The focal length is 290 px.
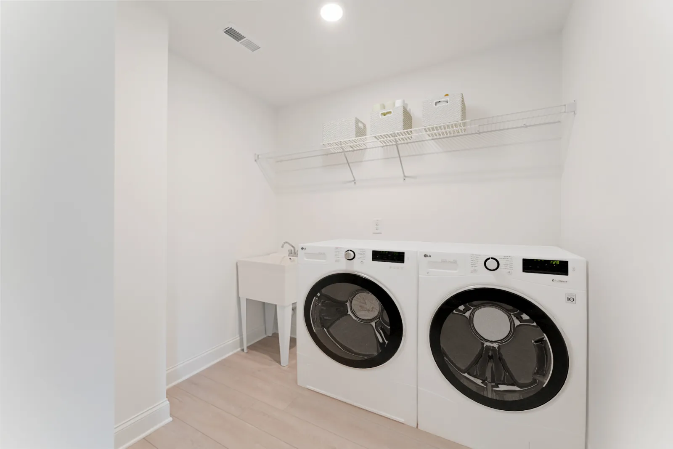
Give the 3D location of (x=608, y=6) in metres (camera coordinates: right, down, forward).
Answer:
(0.96, -0.77, 1.03)

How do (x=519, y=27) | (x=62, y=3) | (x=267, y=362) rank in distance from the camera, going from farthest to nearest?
(x=267, y=362) → (x=519, y=27) → (x=62, y=3)

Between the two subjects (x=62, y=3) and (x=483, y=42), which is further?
(x=483, y=42)

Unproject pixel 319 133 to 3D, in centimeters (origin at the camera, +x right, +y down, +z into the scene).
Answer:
(-14, -78, 250)

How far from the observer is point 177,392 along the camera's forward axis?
5.72 feet

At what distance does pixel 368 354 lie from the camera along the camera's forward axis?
1573mm

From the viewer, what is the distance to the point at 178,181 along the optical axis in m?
1.88

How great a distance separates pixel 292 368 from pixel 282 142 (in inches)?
75.0

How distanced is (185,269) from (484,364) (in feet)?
5.85

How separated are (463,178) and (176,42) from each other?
1987 millimetres

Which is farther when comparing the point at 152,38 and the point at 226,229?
the point at 226,229

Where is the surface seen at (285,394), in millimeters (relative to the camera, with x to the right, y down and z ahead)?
(-299, 998, 1720)

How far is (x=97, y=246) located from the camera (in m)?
0.22

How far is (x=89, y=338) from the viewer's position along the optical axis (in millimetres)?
226

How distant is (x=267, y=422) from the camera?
1.49 meters

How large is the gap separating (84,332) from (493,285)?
54.8 inches

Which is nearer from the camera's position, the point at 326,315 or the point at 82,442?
the point at 82,442

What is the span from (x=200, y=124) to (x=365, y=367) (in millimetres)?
1874

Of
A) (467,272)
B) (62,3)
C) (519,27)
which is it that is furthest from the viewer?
(519,27)

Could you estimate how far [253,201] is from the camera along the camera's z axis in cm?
247

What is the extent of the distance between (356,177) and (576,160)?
1358mm

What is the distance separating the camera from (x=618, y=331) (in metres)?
0.96

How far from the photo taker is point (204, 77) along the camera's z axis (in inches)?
81.3
